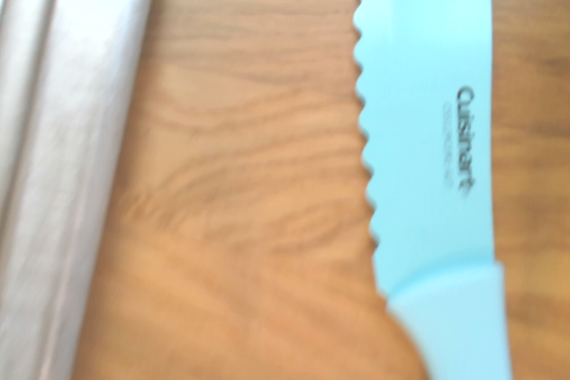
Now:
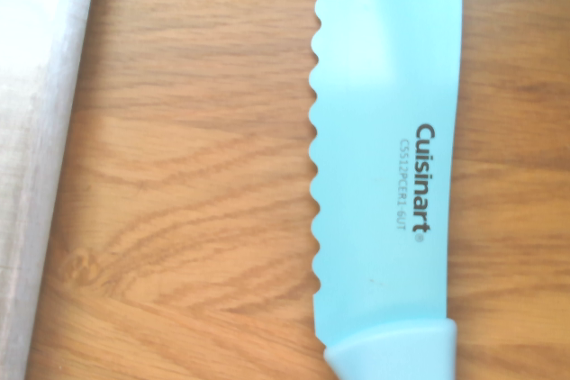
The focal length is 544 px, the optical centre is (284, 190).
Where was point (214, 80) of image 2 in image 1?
[267, 37]
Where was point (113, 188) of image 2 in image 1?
[170, 131]
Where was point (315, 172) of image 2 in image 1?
[357, 129]
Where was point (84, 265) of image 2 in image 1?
[142, 199]
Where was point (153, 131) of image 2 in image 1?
[209, 80]
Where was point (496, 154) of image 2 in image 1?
[518, 120]
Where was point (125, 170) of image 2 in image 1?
[182, 115]
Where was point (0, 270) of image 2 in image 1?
[73, 197]
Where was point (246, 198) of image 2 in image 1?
[290, 147]
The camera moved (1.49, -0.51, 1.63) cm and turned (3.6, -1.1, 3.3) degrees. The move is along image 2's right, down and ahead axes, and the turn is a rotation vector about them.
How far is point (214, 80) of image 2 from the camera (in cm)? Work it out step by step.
In image 1: (267, 37)
Lens distortion: small
Corrected for the turn = (267, 37) rotated by (-3.6, 1.1, -3.3) degrees = (270, 74)
Disparity in x = 270 − 214 = 56 px
Pixels from centre = 270 − 284 = -14 px
Depth = (focal length × move right − pixels from centre × move ahead) / disparity = (544 × 1.49 − (-14) × 1.63) / 56 = (810.56 − (-22.82)) / 56 = 833.38 / 56 = 14.9 cm
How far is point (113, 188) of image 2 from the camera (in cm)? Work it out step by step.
In image 1: (170, 131)
Lens distortion: small
Corrected for the turn = (170, 131) rotated by (-3.6, 1.1, -3.3) degrees = (179, 172)
Disparity in x = 179 − 113 = 66 px
Pixels from centre = 179 − 284 = -105 px
Depth = (focal length × move right − pixels from centre × move ahead) / disparity = (544 × 1.49 − (-105) × 1.63) / 66 = (810.56 − (-171.15)) / 66 = 981.71 / 66 = 14.9 cm
